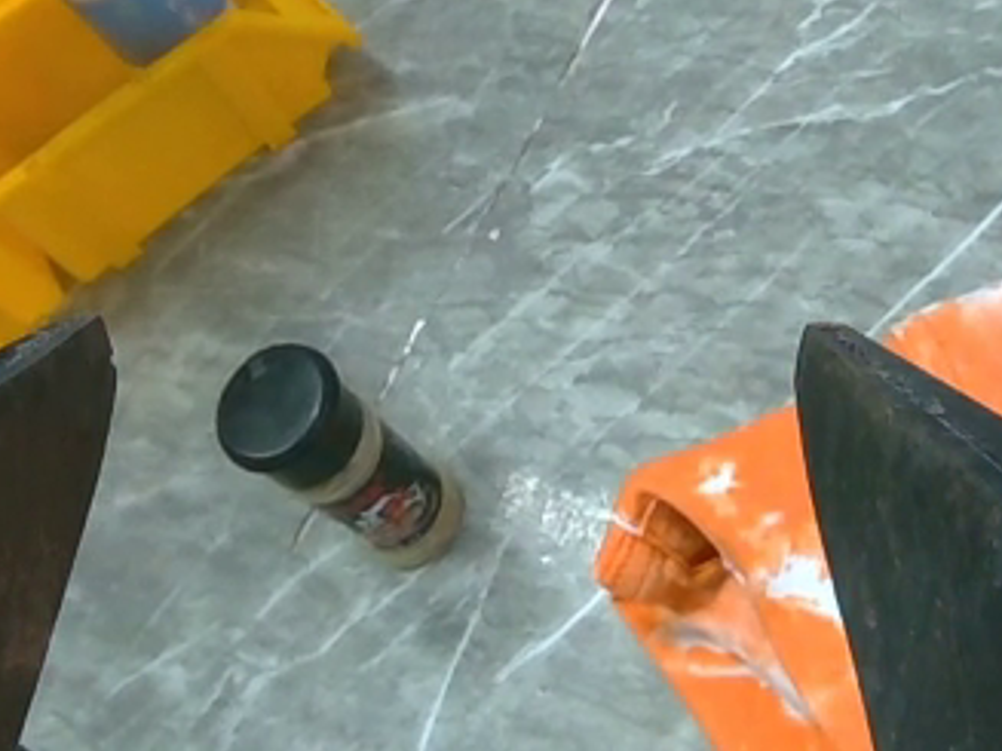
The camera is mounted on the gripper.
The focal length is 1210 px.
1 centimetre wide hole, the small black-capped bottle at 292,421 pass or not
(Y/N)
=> N
